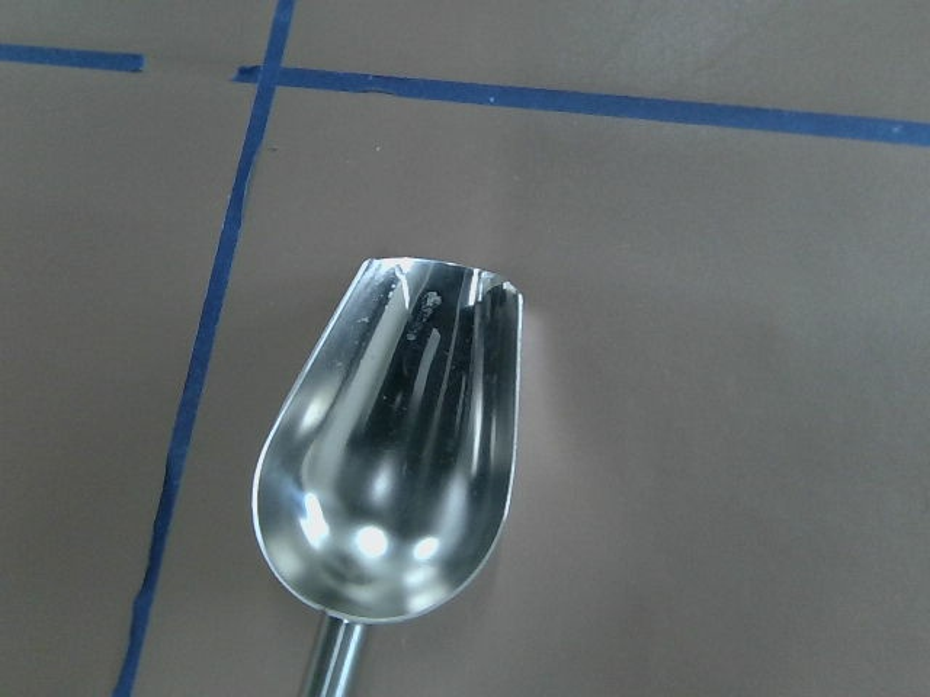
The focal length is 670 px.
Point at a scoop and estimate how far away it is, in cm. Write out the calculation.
Location: (385, 468)
Edges: (357, 663), (415, 259)
Apparent span = √((415 - 357)² + (663 - 259)²) = 408 px
Real span ≈ 17.6 cm
Depth = focal length × real span / apparent span = 670 × 17.6 / 408 = 28.9 cm
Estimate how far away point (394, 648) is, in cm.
28.6
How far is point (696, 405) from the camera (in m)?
0.279
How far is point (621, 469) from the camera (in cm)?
28.0
